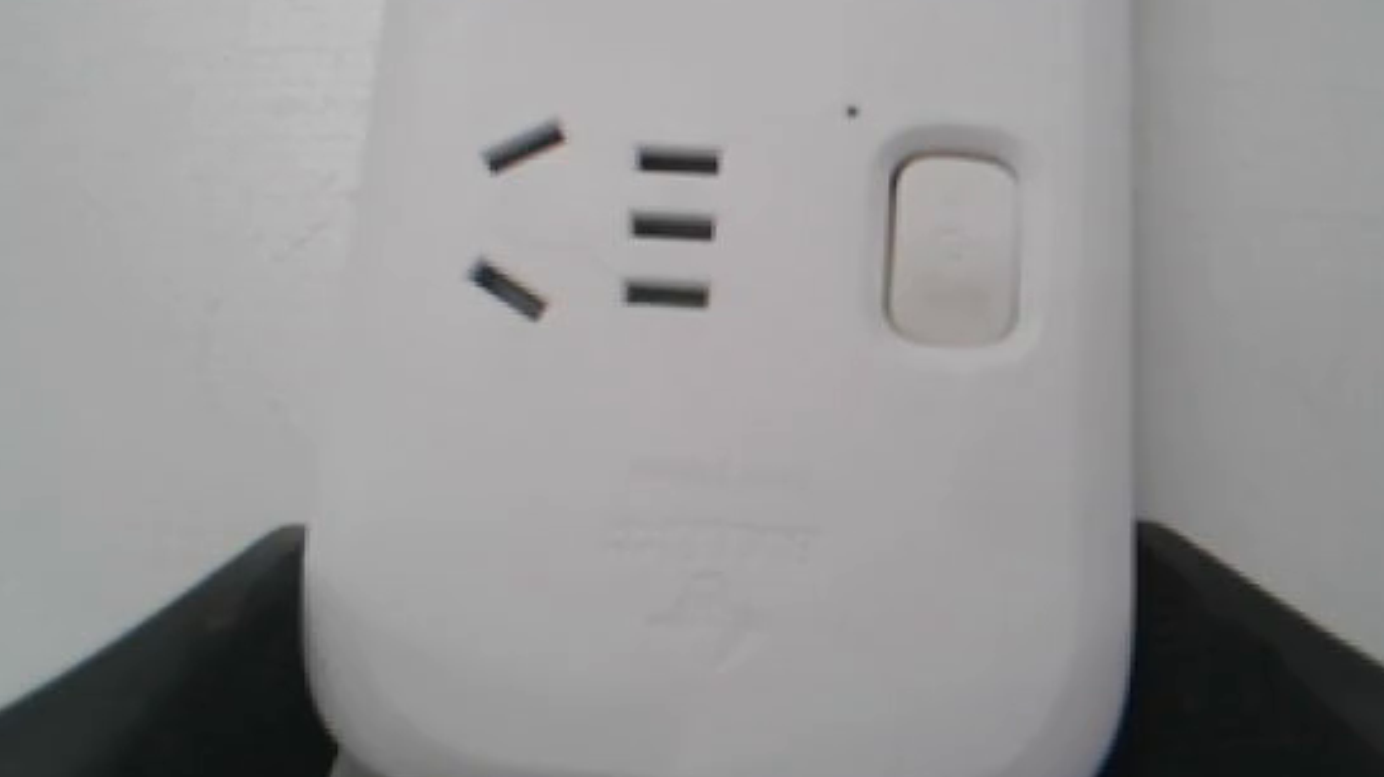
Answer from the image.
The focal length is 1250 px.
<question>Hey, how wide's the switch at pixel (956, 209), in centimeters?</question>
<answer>From the image, the width of the switch at pixel (956, 209) is estimated at 1.1 centimeters.</answer>
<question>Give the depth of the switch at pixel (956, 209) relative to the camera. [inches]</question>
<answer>Relative to the camera, the switch at pixel (956, 209) sits at a depth of 4.3 inches.</answer>
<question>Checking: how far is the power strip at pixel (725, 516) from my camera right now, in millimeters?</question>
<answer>The distance from the camera to the power strip at pixel (725, 516) is 102 millimeters.</answer>
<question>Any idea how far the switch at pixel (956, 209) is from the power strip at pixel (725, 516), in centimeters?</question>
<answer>The vector from the switch at pixel (956, 209) to the power strip at pixel (725, 516) has a length of 3.4 centimeters.</answer>
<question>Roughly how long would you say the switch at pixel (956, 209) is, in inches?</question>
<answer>Tip to tip, the switch at pixel (956, 209) measures about 0.7 inches.</answer>
